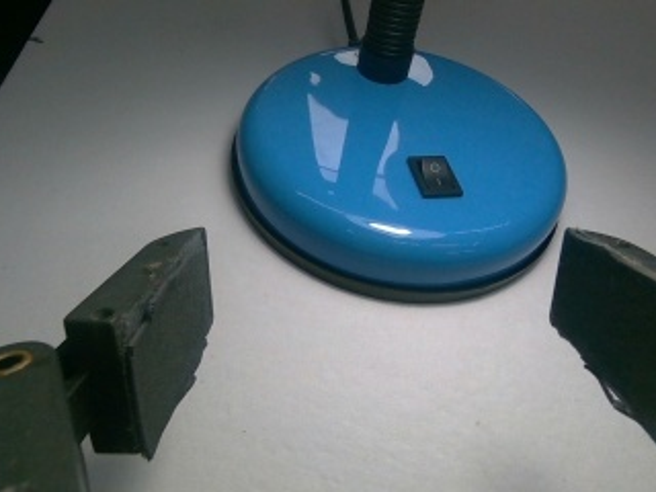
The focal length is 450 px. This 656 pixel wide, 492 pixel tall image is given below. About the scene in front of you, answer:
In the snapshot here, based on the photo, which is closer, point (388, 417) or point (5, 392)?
point (5, 392)

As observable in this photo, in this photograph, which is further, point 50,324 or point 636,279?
point 50,324

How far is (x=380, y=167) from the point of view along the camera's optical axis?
6.44 inches

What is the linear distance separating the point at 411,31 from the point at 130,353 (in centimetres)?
17.2

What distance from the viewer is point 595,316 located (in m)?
0.08

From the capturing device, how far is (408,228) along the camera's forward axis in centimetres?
14.8

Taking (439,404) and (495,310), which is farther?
(495,310)

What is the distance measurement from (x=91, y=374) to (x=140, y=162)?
143 millimetres

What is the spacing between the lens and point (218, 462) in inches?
4.72

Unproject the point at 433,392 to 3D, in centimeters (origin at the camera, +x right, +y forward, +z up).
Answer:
(3.3, 13.7, -4.5)

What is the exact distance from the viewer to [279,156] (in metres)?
0.16

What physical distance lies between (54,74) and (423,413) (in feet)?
0.77

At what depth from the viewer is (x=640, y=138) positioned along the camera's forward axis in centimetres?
23.5

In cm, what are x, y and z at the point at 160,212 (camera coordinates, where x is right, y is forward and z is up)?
(-6.5, 17.3, 1.3)

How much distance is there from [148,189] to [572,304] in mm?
157

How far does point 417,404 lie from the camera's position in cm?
13.4

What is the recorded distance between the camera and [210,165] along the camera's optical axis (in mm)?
193

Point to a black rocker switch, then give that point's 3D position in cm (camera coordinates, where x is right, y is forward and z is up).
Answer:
(435,177), at (3.9, 16.0, 2.5)
